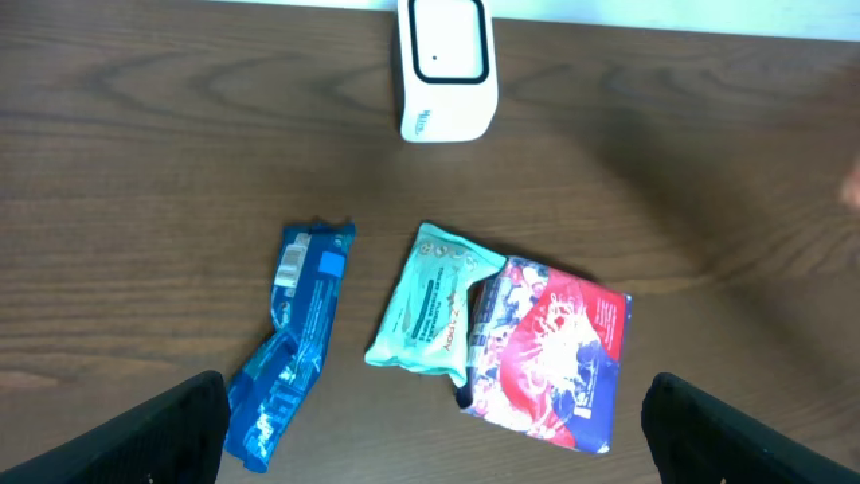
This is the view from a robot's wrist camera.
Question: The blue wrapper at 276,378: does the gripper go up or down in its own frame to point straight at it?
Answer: The gripper should go down.

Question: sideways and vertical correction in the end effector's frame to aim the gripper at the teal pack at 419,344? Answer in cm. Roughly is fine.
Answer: Move 1 centimetre left and 15 centimetres down.

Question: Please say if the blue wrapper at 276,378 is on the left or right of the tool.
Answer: Easy: left.

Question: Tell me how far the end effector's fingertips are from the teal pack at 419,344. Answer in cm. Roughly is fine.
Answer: About 24 centimetres.

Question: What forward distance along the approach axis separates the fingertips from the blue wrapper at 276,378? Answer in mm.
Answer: Estimated 160 millimetres.

